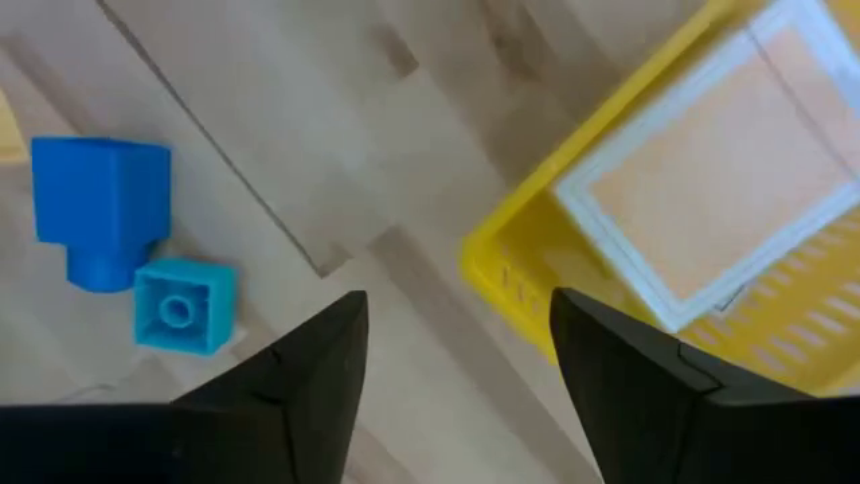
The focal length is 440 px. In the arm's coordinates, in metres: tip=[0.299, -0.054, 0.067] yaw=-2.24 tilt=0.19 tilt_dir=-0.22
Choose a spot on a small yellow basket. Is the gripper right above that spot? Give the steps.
Small yellow basket: at (786, 335)
Where the gripper would land: (470, 290)
Gap right in the picture ≈ 0.108 m
Gap up in the picture ≈ -0.020 m
Picture right, in the arm's axes = (cos(yaw), sin(yaw)) = (cos(-2.24), sin(-2.24)) = (-0.620, -0.784)
Picture up, in the arm's axes = (-sin(yaw), cos(yaw)) = (0.784, -0.620)
Move = gap right * picture right + gap up * picture up = 0.108 * (-0.620, -0.784) + (-0.020) * (0.784, -0.620) = (-0.083, -0.072) m
Goal = tip + move = (0.299, -0.054) + (-0.083, -0.072) = (0.216, -0.126) m
Distance to move = sqrt((-0.083)^2 + (-0.072)^2) = 0.110 m
Lined up (within 0.02 m)? 0.110 >= 0.02, so no
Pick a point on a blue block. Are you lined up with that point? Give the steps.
Blue block: at (100, 175)
Where the gripper would land: (470, 290)
Gap right in the picture ≈ -0.130 m
Gap up in the picture ≈ 0.032 m
Picture right, in the arm's axes = (cos(yaw), sin(yaw)) = (cos(-2.24), sin(-2.24)) = (-0.620, -0.784)
Picture up, in the arm's axes = (-sin(yaw), cos(yaw)) = (0.784, -0.620)
Move = gap right * picture right + gap up * picture up = -0.130 * (-0.620, -0.784) + 0.032 * (0.784, -0.620) = (0.106, 0.082) m
Goal = tip + move = (0.299, -0.054) + (0.106, 0.082) = (0.405, 0.028) m
Distance to move = sqrt(0.106^2 + 0.082^2) = 0.134 m
Lined up (within 0.02 m)? 0.134 >= 0.02, so no
